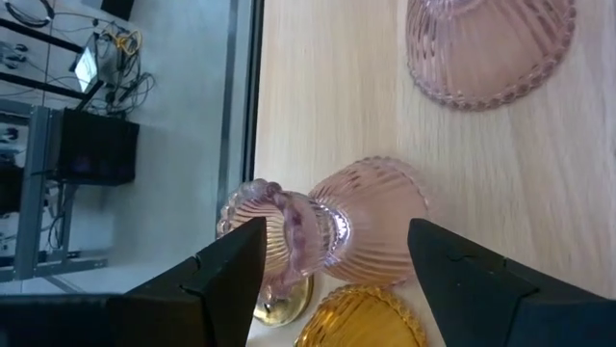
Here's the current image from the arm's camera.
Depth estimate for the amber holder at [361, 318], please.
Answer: ~15.7 cm
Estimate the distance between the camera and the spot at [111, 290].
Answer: ~250.4 cm
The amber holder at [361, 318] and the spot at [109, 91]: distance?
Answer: ~341.0 cm
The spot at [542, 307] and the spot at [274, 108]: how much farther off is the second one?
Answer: ~17.0 cm
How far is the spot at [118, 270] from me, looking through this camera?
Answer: ~246.0 cm
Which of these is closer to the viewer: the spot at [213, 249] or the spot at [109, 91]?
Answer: The spot at [213, 249]
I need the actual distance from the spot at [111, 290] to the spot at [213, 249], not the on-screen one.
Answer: ~303.8 cm
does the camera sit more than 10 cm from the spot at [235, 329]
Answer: No
